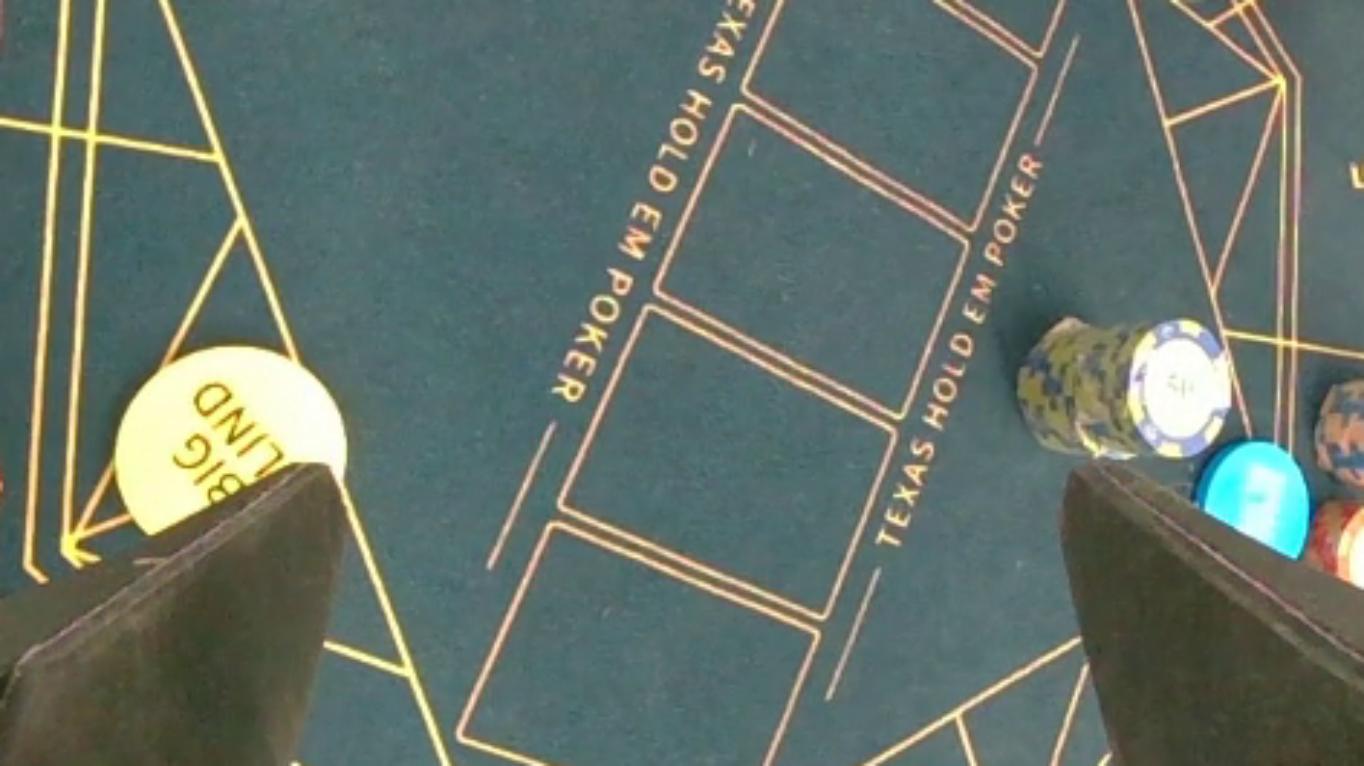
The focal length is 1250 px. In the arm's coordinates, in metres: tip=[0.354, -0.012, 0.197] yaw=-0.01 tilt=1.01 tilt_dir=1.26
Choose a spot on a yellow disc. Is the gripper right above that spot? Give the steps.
Yellow disc: pixel (229, 414)
Going straight down, the gripper lands at: (415, 438)
Offset right in the image ≈ -0.044 m
Offset up in the image ≈ 0.007 m
Image right, in the arm's axes = (cos(yaw), sin(yaw)) = (cos(-0.01), sin(-0.01)) = (1.000, -0.010)
Image up, in the arm's axes = (-sin(yaw), cos(yaw)) = (0.010, 1.000)
Move = offset right * image right + offset up * image up = -0.044 * (1.000, -0.010) + 0.007 * (0.010, 1.000) = (-0.044, 0.007) m
Target = tip + move = (0.354, -0.012) + (-0.044, 0.007) = (0.310, -0.005) m
Length of the move = sqrt((-0.044)^2 + 0.007^2) = 0.045 m
Lined up (within 0.02 m)? 0.045 >= 0.02, so no
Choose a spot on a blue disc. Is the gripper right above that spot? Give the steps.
Blue disc: pixel (1252, 492)
Going straight down, the gripper lands at: (415, 438)
Offset right in the image ≈ 0.282 m
Offset up in the image ≈ -0.020 m
Image right, in the arm's axes = (cos(yaw), sin(yaw)) = (cos(-0.01), sin(-0.01)) = (1.000, -0.010)
Image up, in the arm's axes = (-sin(yaw), cos(yaw)) = (0.010, 1.000)
Move = offset right * image right + offset up * image up = 0.282 * (1.000, -0.010) + (-0.020) * (0.010, 1.000) = (0.282, -0.023) m
Target = tip + move = (0.354, -0.012) + (0.282, -0.023) = (0.636, -0.035) m
Length of the move = sqrt(0.282^2 + (-0.023)^2) = 0.283 m
Lined up (within 0.02 m)? 0.283 >= 0.02, so no
